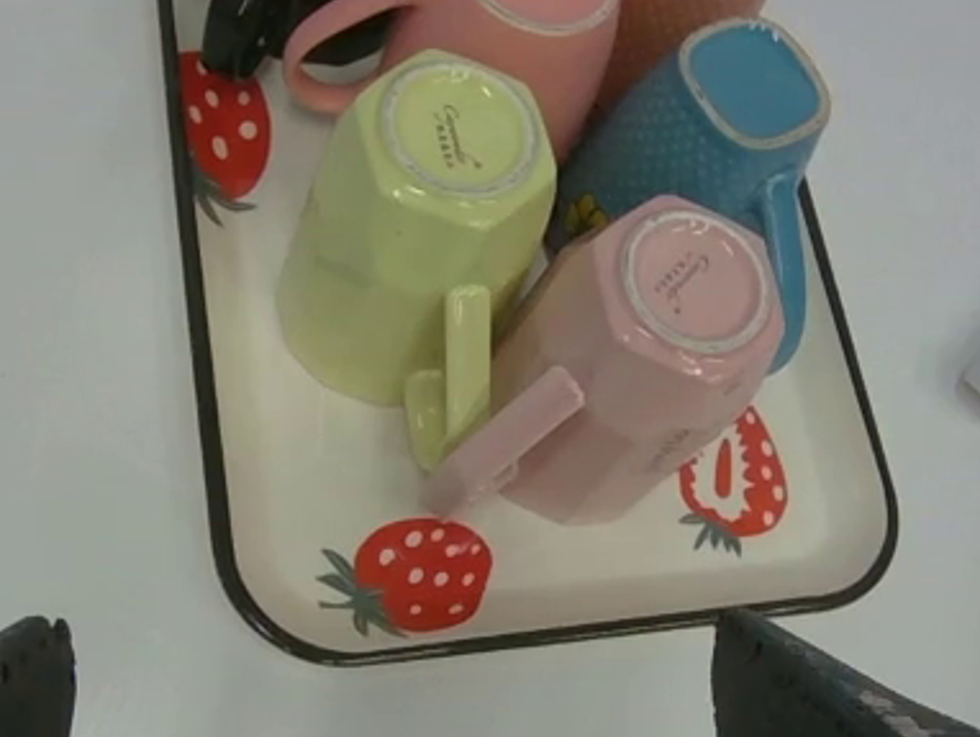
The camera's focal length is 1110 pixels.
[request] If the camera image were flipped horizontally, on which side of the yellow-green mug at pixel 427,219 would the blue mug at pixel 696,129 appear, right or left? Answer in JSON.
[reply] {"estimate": "left"}
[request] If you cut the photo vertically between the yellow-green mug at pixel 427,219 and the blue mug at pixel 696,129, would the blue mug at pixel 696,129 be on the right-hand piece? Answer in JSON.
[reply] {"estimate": "yes"}
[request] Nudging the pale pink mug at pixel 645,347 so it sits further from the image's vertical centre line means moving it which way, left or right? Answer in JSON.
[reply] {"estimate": "right"}
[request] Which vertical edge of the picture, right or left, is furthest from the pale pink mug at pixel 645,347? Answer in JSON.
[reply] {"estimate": "left"}
